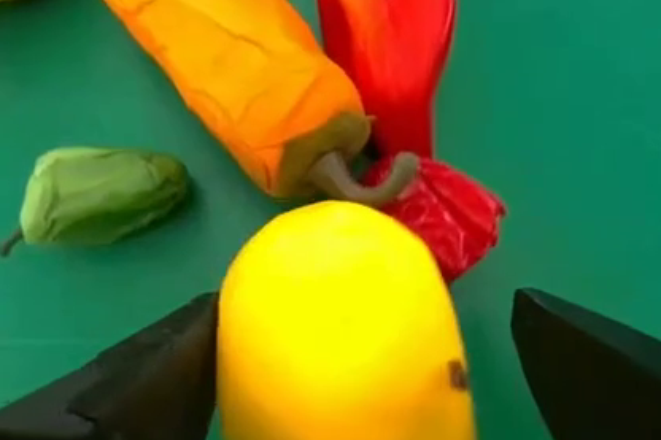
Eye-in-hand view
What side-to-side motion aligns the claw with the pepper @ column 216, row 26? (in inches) Left 1.3 in
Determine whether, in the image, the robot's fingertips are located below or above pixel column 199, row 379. Above
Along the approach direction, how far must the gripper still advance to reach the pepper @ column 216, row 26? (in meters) 0.032 m
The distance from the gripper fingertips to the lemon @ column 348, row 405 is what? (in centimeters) 3.1 cm
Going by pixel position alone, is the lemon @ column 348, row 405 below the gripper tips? Yes
